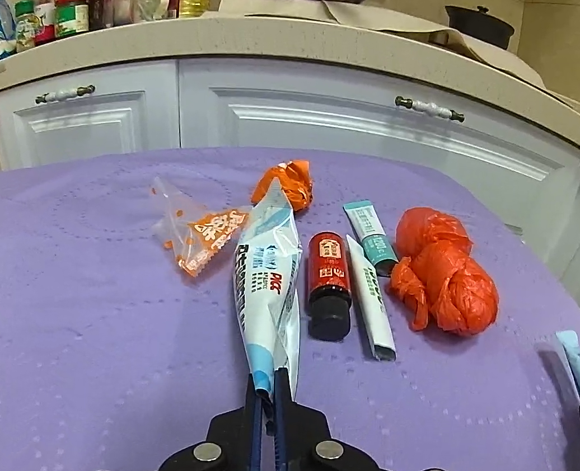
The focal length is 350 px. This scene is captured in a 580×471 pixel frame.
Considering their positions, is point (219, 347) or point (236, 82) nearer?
point (219, 347)

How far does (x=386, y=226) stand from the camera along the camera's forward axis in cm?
27.6

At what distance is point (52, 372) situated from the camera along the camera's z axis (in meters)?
0.129

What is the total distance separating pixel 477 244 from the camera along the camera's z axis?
276 millimetres

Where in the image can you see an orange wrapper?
(288, 182)

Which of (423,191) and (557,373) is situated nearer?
(557,373)

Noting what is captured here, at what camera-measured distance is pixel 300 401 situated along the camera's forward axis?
5.40 inches

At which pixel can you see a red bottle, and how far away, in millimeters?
[327,281], 180 millimeters

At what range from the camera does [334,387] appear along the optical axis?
5.71 inches

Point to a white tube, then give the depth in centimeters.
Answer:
(370, 304), 17.7 centimeters

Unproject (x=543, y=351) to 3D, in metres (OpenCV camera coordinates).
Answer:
(0.171, 0.066, 0.174)

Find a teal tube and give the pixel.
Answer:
[368,231]

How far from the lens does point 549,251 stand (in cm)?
63.9

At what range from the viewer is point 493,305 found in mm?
163

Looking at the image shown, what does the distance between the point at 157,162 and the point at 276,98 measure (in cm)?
23.4

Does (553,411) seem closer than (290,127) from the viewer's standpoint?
Yes

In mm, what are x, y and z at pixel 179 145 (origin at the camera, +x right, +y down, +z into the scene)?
(-180, -155, 542)

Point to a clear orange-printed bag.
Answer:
(201,235)

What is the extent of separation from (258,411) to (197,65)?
508 millimetres

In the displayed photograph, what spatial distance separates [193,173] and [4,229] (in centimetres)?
19.5

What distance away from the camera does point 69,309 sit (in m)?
0.166

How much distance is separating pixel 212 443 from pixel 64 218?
257mm
